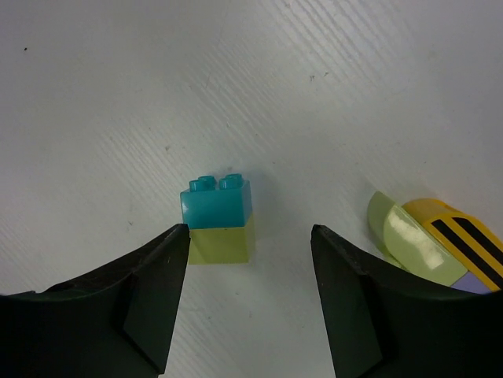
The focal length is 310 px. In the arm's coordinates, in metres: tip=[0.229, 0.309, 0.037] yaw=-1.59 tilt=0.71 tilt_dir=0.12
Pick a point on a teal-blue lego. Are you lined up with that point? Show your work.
Teal-blue lego: pixel (210, 206)
Spot straight below the gripper: (250, 227)
Offset right in the image ≈ -0.019 m
Offset up in the image ≈ 0.011 m
Image right, in the arm's axes = (cos(yaw), sin(yaw)) = (cos(-1.59), sin(-1.59)) = (-0.019, -1.000)
Image up, in the arm's axes = (-sin(yaw), cos(yaw)) = (1.000, -0.019)
Move = offset right × image right + offset up × image up = -0.019 × (-0.019, -1.000) + 0.011 × (1.000, -0.019) = (0.011, 0.019) m
Target = tip + move = (0.229, 0.309) + (0.011, 0.019) = (0.240, 0.328) m
Length of the move = √(0.011² + 0.019²) = 0.022 m
Lined up (within 0.02 m)? 0.022 ≥ 0.02, so no
